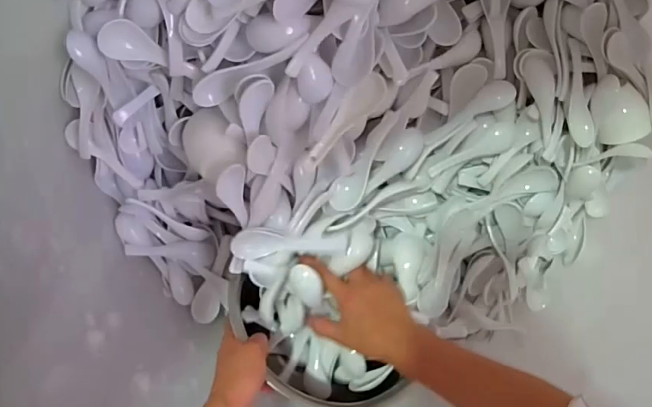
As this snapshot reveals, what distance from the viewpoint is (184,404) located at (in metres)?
0.501

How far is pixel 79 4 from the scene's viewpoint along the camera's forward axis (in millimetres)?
364

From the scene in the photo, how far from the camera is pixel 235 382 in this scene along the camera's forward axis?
41.1 centimetres

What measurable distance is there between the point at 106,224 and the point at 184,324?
161 millimetres

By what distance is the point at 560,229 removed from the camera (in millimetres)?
551

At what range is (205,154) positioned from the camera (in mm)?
446

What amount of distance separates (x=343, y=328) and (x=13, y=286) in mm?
336

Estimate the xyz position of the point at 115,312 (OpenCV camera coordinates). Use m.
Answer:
(-0.238, 0.116, 0.478)

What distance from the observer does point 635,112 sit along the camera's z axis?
0.440 meters

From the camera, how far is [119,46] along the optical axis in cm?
37.4

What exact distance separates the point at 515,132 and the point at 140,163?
1.389 feet

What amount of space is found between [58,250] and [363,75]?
349mm

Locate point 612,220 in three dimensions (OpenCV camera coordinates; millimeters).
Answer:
(362, 13, 517)

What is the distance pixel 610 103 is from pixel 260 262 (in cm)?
42.6

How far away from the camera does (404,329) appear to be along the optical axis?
422mm

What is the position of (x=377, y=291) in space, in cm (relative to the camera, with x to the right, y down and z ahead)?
(5.2, 9.0, 47.2)

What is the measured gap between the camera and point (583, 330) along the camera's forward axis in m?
0.497
